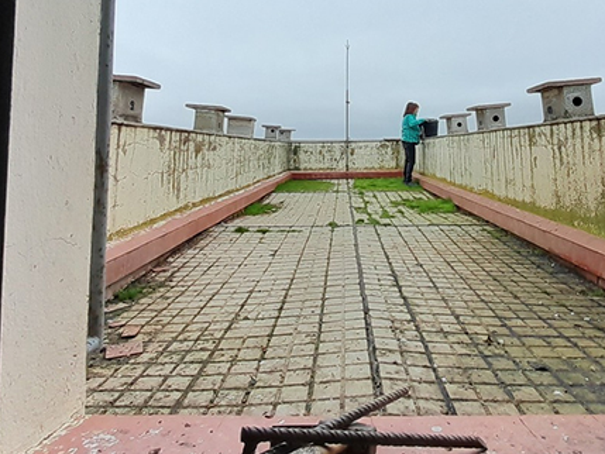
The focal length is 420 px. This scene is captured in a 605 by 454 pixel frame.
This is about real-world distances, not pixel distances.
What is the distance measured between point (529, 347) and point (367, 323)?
2.92ft

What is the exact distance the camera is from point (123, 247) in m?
3.58

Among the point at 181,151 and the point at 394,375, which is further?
the point at 181,151

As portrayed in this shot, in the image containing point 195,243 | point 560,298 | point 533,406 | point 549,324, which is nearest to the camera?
point 533,406

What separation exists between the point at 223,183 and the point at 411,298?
5.07 m

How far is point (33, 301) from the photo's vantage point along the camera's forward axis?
98 cm

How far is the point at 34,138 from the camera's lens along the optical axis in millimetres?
955

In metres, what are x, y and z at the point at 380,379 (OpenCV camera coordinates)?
(0.36, 0.67, 1.87)

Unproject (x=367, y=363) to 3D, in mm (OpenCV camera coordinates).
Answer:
(328, 644, 2040)

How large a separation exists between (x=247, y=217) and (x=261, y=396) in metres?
5.28

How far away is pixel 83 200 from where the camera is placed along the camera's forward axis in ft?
3.77

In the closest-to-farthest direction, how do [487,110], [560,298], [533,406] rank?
[533,406]
[560,298]
[487,110]

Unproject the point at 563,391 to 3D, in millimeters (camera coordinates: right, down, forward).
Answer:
(1107, 685, 1709)

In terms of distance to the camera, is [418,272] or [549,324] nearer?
[549,324]

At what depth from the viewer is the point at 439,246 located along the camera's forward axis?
4.59 m

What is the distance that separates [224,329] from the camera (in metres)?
2.57

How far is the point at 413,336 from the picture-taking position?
2.34 meters

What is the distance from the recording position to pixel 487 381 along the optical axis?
5.97 ft

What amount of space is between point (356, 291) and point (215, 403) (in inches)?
63.1

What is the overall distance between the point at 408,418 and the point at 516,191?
4.94m

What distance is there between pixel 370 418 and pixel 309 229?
4.54 metres

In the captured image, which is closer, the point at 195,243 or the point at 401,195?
the point at 195,243

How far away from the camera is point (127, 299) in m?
3.21
